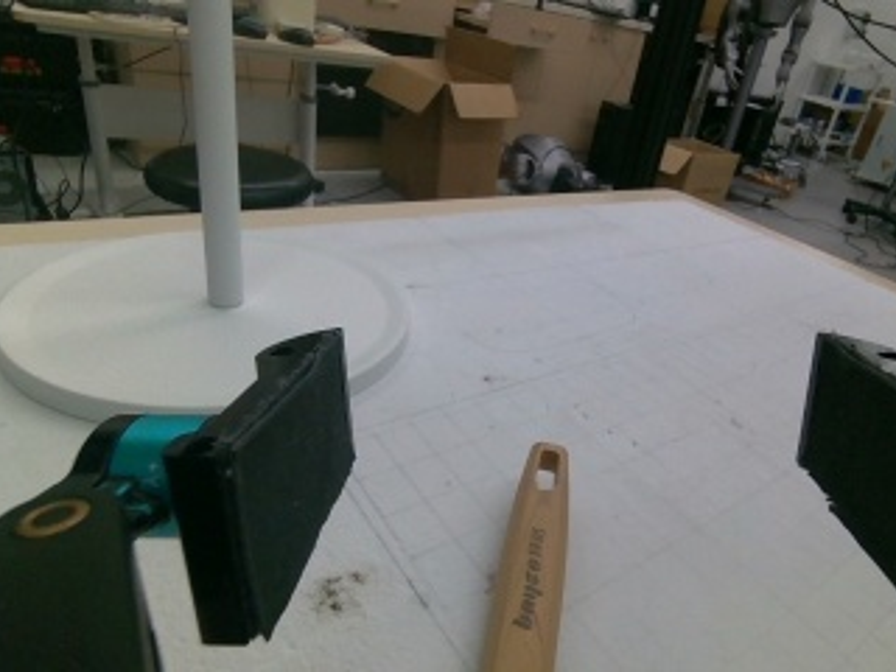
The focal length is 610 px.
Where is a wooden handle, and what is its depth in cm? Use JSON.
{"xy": [527, 600], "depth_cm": 20.0}
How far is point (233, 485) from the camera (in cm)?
6.5
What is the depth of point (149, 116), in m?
1.840
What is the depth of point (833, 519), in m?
0.294
